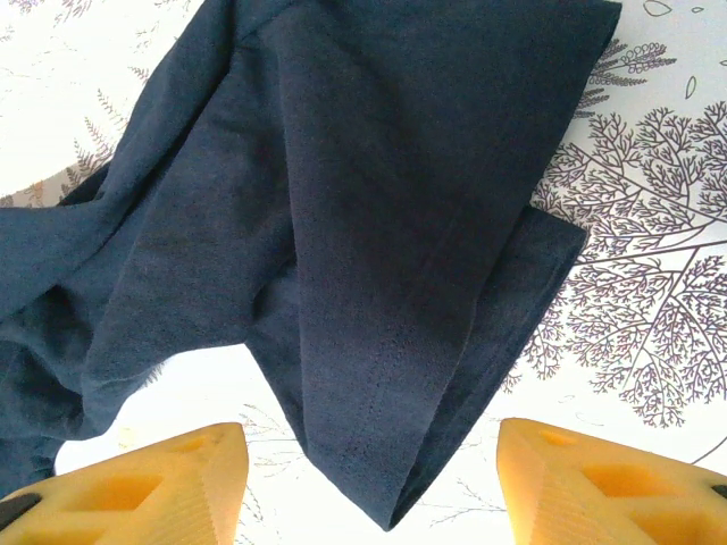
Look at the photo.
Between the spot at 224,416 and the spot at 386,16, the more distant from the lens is the spot at 224,416.
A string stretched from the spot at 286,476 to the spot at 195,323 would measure 8.2 cm.
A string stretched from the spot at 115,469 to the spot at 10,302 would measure 24.6 cm.
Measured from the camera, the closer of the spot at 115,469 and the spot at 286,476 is the spot at 115,469.
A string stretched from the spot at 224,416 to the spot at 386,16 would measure 20.0 cm.
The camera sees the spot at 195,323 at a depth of 19.2 cm.
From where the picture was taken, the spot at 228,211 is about 19.1 cm away.
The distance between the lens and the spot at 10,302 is 25.3 cm.
